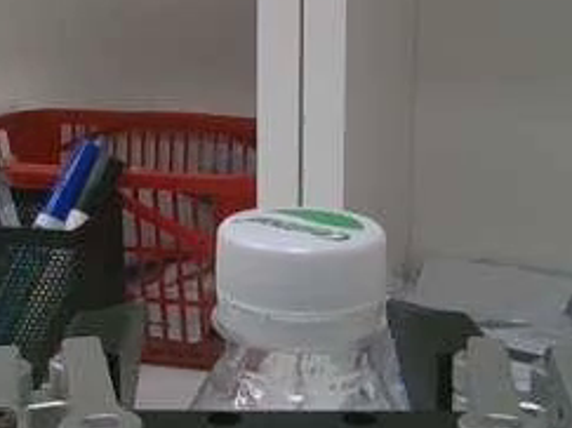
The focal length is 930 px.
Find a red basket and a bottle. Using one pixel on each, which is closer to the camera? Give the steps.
Red basket: at (118, 179), depth ≈ 45.4 cm
Bottle: at (297, 313), depth ≈ 16.8 cm
Comparison: 16.8 < 45.4
Closer to the camera: bottle
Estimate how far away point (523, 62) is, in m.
0.587
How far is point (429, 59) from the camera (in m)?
0.605
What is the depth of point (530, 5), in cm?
57.9
